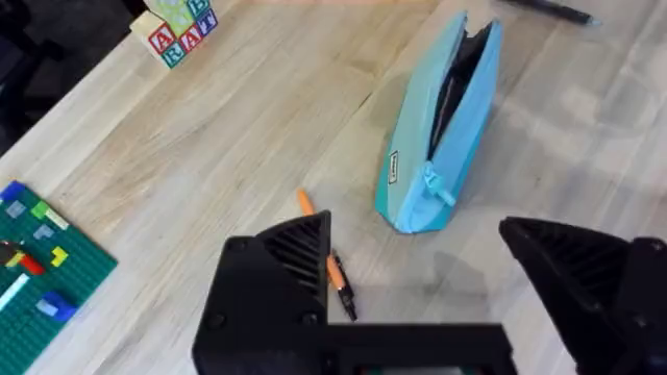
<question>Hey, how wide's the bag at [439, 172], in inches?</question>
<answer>Approximately 3.3in.</answer>
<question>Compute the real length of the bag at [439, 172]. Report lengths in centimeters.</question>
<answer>My estimate is 20.9cm.</answer>
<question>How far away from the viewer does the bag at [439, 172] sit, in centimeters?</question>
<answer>The bag at [439, 172] sits about 33.9cm away.</answer>
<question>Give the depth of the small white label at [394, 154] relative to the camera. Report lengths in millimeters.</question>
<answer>Its depth is about 375mm.</answer>
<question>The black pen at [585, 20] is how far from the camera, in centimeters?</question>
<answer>Looks like 47.0cm.</answer>
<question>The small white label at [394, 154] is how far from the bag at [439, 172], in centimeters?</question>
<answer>Roughly 5.3cm in a straight line.</answer>
